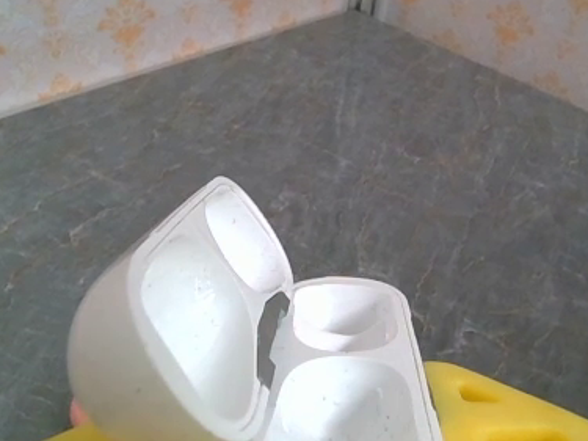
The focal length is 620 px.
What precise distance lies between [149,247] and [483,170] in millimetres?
463

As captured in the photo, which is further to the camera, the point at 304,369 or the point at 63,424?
the point at 63,424

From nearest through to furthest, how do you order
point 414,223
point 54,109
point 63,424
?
1. point 63,424
2. point 414,223
3. point 54,109

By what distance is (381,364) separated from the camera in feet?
0.240

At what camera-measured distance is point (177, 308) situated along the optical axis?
0.218 ft

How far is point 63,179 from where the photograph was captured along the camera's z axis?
437 millimetres

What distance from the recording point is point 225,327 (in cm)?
7.2

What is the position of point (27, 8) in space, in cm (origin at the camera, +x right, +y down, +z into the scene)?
(-21.5, -17.1, 49.7)

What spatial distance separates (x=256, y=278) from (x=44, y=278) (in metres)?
0.307

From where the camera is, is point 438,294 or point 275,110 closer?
point 438,294

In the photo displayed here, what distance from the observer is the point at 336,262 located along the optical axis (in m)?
0.398

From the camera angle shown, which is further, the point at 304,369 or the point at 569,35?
the point at 569,35

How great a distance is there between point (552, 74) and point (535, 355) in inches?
16.87

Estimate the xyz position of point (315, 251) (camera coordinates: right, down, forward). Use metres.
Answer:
(0.015, 0.020, 0.404)

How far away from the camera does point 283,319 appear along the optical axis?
8.9 cm

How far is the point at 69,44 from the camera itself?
0.539m

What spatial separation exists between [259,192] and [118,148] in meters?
0.116

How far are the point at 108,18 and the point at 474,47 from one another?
0.424 m

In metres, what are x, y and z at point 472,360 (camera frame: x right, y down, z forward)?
(0.100, 0.078, 0.347)

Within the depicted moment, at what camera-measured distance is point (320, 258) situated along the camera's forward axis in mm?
399

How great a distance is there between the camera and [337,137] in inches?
20.24

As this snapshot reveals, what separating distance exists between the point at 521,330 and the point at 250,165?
226mm

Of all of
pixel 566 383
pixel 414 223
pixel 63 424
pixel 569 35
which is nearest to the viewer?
pixel 63 424
